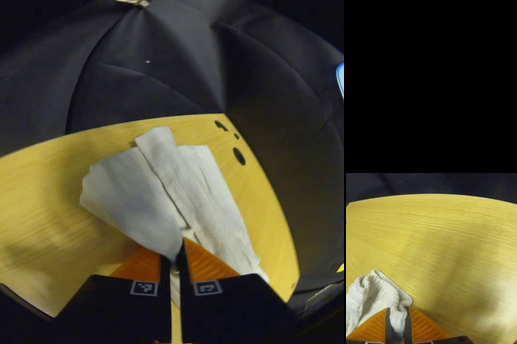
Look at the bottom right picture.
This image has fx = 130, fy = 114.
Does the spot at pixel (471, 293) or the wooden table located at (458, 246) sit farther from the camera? That's the wooden table located at (458, 246).
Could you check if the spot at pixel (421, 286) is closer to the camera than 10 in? Yes
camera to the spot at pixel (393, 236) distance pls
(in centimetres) Estimated at 20.7 cm.
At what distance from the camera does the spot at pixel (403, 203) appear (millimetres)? Its depth is about 244 mm.
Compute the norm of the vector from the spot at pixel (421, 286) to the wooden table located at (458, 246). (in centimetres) Estimated: 7.1 cm.
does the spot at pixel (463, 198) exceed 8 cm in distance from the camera Yes
